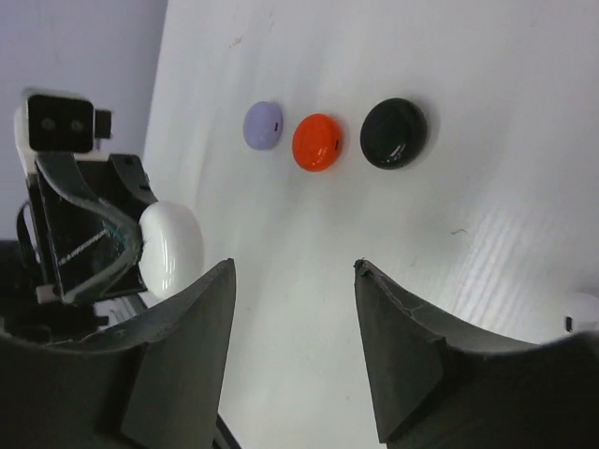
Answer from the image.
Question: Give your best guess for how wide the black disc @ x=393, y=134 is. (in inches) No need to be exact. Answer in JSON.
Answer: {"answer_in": 2}

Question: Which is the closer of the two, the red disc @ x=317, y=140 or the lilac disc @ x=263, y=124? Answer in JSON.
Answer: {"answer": "red disc"}

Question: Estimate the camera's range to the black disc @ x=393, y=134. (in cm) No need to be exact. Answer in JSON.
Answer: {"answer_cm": 24}

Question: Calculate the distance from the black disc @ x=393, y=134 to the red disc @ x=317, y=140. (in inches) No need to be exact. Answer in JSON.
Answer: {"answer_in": 3}

